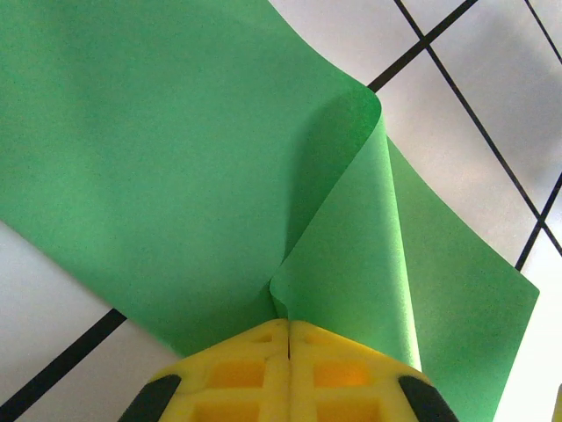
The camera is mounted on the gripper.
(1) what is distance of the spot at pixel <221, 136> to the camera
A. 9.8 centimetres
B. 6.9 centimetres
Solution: A.
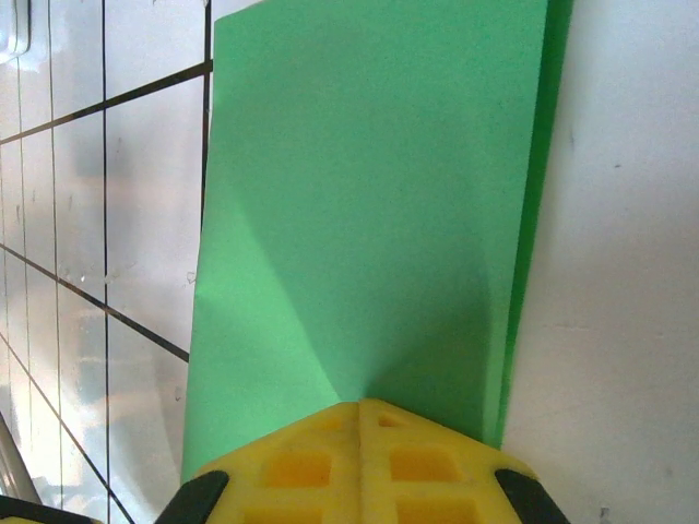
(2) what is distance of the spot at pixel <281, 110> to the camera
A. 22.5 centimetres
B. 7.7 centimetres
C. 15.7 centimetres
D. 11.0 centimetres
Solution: D.
